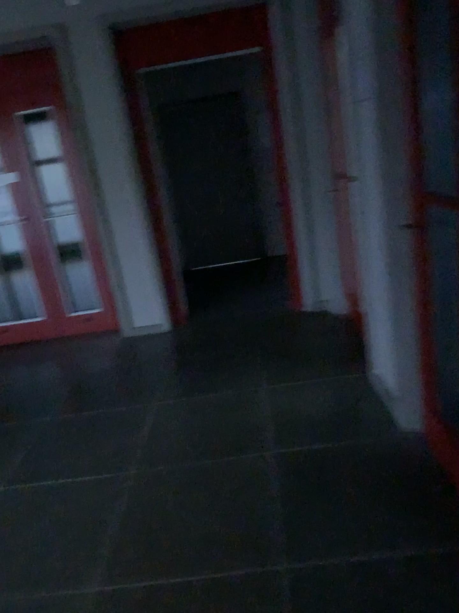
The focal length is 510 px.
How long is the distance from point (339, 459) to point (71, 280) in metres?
3.15

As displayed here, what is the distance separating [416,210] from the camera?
6.48 ft

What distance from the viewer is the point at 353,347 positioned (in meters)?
3.42

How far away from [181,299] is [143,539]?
275 centimetres

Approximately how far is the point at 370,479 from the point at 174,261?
2.85 meters

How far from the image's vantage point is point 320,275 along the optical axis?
4.19 meters

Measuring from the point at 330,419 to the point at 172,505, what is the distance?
3.01 feet

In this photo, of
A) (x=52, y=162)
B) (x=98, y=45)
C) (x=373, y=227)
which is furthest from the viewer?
(x=52, y=162)

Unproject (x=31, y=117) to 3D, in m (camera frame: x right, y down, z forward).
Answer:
(-1.62, -1.50, 4.20)

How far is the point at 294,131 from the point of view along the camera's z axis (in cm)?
399

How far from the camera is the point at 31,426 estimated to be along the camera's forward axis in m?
3.07

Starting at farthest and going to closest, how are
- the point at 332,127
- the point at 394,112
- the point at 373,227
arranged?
the point at 332,127, the point at 373,227, the point at 394,112

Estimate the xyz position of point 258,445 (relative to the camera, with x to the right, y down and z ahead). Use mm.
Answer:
(145, 707, 2477)

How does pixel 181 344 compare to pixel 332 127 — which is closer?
pixel 332 127

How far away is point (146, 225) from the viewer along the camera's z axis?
4.19 metres

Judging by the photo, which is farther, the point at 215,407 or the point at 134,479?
the point at 215,407

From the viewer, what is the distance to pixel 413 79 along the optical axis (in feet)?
6.17

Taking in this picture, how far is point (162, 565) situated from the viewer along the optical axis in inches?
72.3

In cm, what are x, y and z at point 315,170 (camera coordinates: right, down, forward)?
(68, -101, 396)

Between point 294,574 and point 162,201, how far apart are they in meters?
3.26

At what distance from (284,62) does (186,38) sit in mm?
769

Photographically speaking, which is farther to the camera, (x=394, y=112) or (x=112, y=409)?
(x=112, y=409)

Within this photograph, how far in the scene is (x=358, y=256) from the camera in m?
2.98
